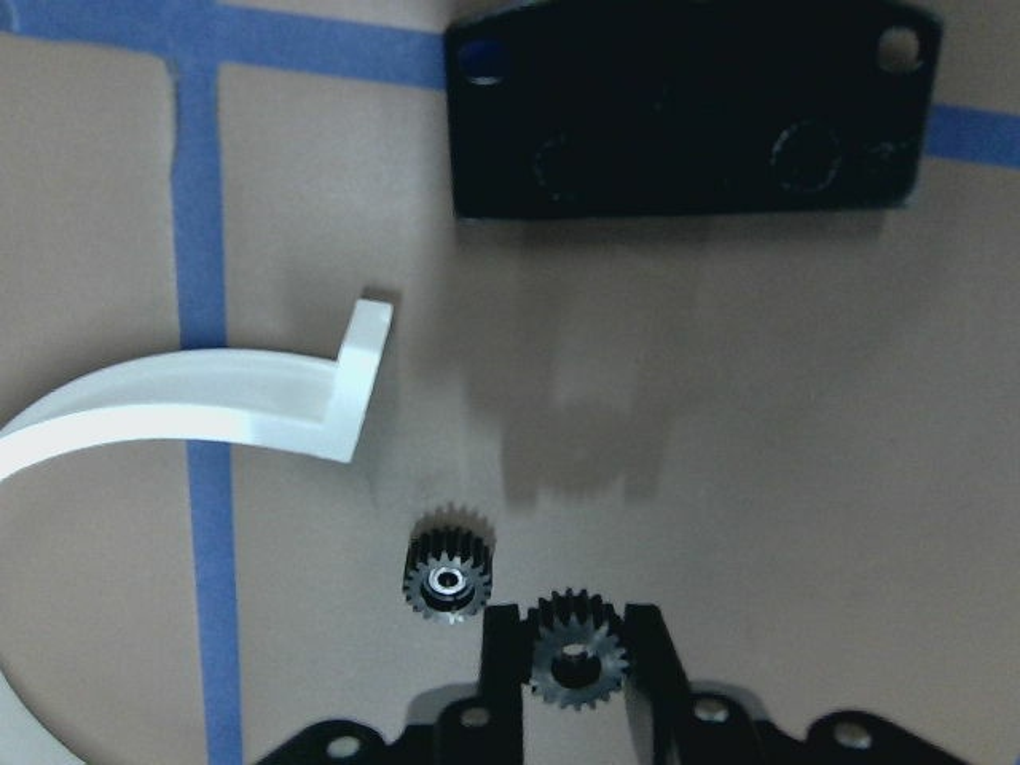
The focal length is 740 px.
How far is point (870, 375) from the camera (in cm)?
17.0
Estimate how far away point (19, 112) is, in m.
0.139
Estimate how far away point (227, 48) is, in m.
0.136
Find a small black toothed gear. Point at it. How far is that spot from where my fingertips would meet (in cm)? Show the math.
Where the fingertips would meet: pixel (571, 650), depth ≈ 16.0 cm
Small black toothed gear: pixel (448, 569), depth ≈ 17.9 cm
Forward = object depth - fingertip depth = 17.9 - 16.0 = 1.9 cm
Right of the fingertips ≈ -2.8 cm
Down from the fingertips ≈ -1.3 cm
Total distance = √(forward² + right² + down²) = √(1.9² + (-2.8)² + (-1.3)²) = 3.6 cm
